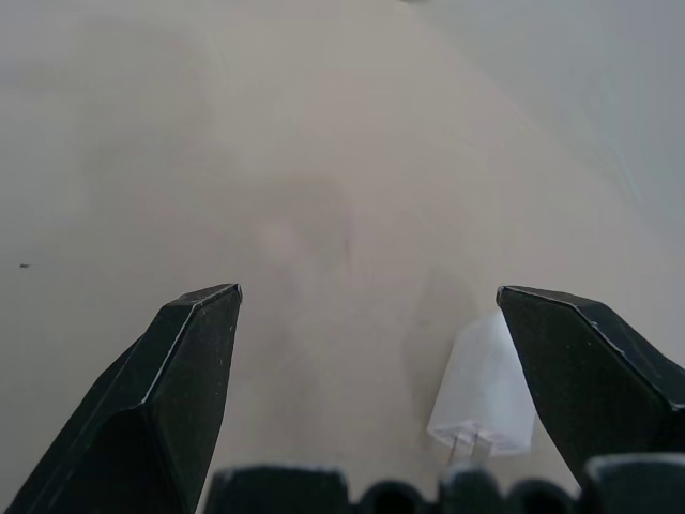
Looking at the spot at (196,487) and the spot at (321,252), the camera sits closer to the spot at (196,487).
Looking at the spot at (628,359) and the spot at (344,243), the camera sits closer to the spot at (628,359).
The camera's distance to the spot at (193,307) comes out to 7.6 cm.
